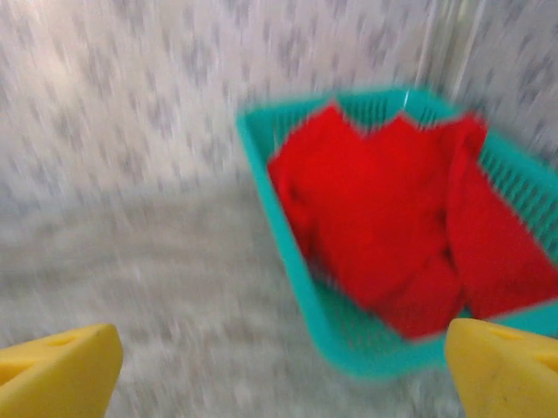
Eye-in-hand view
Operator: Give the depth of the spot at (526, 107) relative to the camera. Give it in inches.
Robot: 13.7
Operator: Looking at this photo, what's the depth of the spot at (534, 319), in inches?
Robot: 8.1
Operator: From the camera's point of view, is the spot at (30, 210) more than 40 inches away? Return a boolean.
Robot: false
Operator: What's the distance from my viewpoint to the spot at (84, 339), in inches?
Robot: 3.2
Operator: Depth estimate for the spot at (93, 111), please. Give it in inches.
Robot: 16.5
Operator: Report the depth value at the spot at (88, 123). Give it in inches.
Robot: 16.8
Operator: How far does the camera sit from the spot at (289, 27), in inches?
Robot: 15.8
